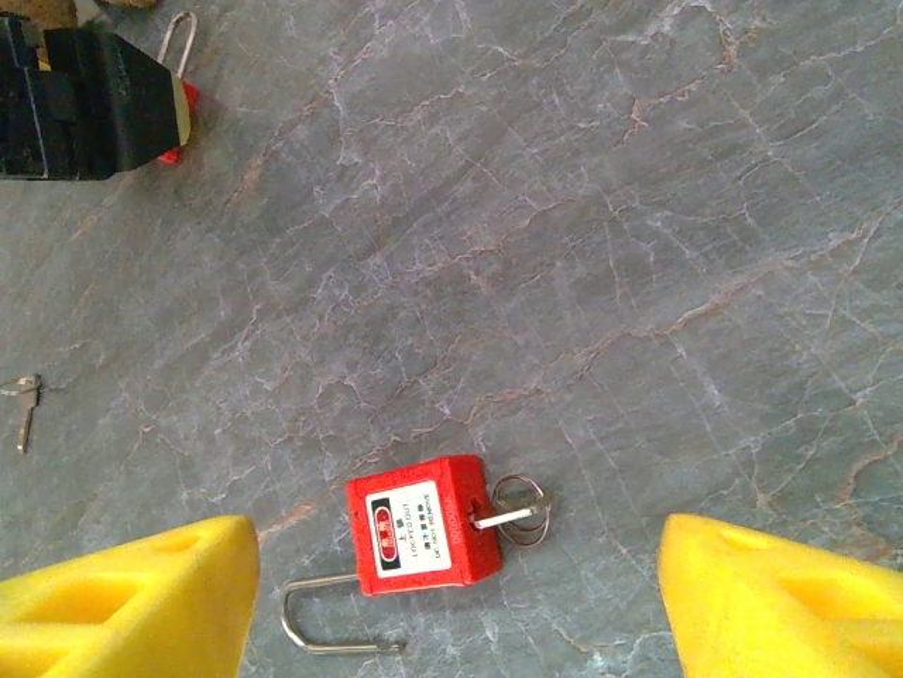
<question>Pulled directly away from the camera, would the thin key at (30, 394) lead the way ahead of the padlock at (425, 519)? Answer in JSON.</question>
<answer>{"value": "yes"}</answer>
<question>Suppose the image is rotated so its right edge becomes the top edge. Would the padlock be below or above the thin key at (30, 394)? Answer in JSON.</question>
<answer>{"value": "above"}</answer>
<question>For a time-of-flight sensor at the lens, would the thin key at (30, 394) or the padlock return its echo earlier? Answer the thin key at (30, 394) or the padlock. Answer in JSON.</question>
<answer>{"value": "the padlock"}</answer>
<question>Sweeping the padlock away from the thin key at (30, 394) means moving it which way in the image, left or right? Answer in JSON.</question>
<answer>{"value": "right"}</answer>
